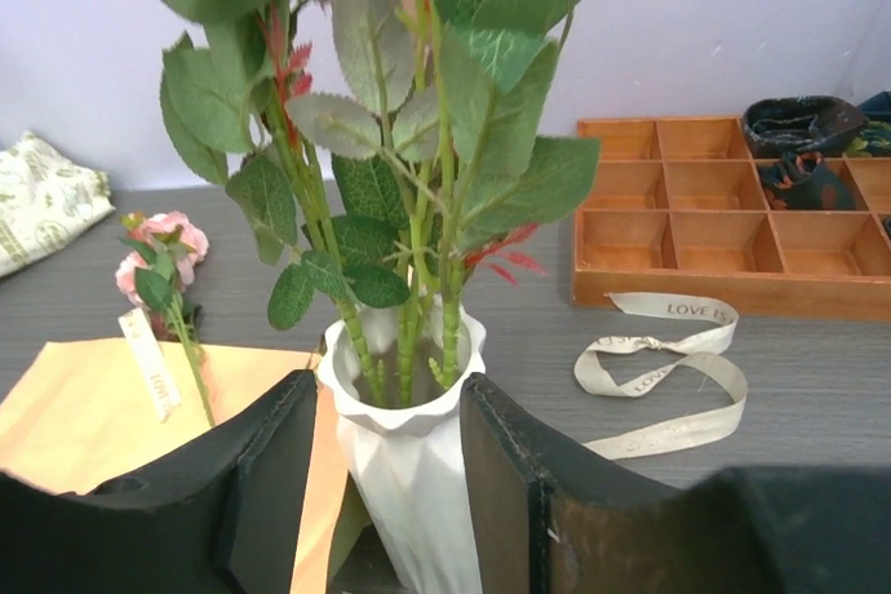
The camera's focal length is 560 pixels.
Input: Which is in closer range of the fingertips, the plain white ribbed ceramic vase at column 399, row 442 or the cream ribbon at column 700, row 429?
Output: the plain white ribbed ceramic vase
